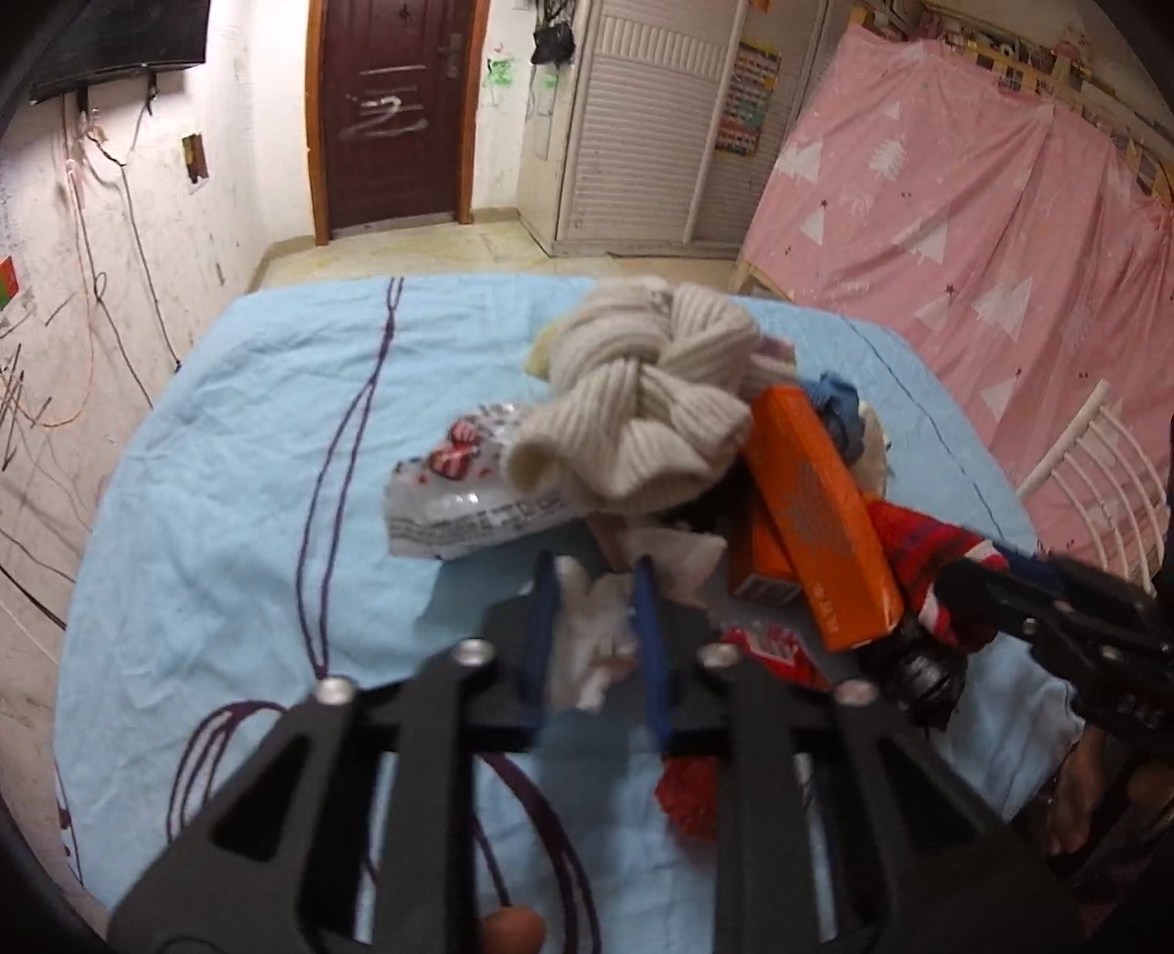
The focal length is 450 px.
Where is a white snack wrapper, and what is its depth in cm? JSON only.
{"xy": [450, 501], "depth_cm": 11.9}
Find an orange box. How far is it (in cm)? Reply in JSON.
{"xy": [808, 492], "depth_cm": 13.2}
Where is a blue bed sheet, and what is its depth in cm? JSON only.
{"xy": [238, 574], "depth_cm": 12.1}
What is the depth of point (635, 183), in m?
1.850
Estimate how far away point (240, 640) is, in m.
0.108
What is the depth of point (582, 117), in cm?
150.2
